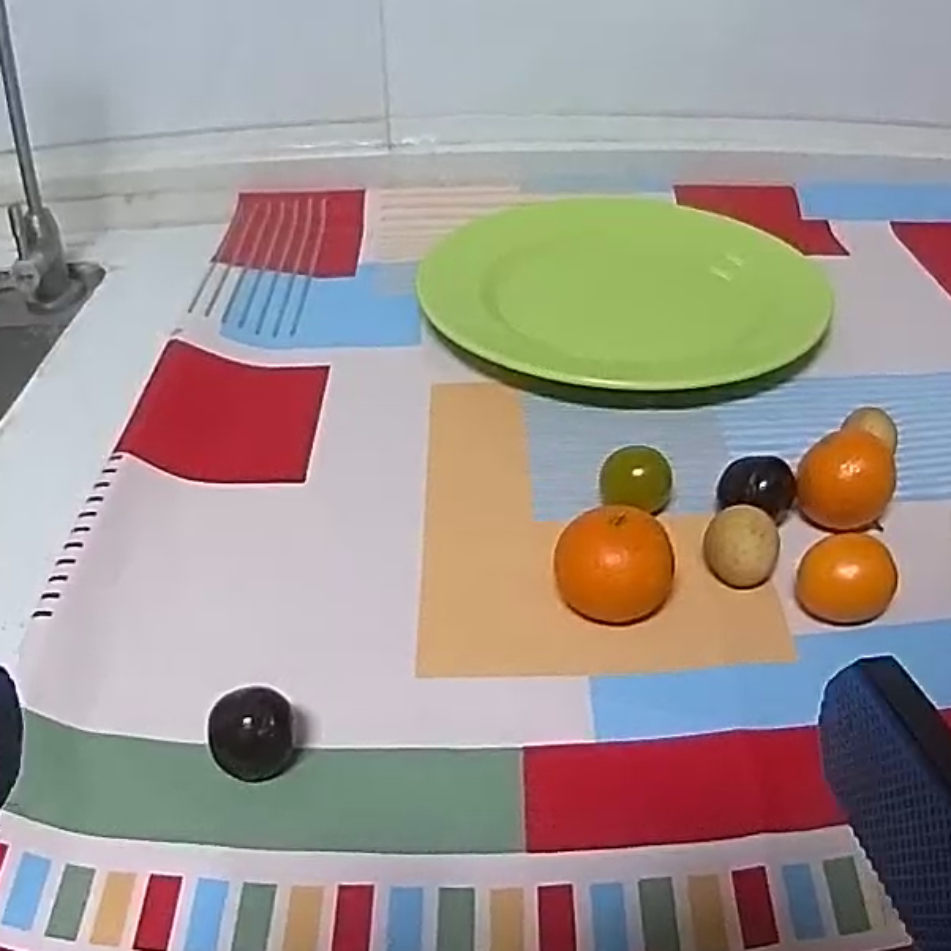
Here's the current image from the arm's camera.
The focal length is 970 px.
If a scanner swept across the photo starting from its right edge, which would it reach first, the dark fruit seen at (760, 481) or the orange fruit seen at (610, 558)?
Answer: the dark fruit
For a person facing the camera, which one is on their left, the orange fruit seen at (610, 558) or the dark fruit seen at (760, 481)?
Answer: the dark fruit
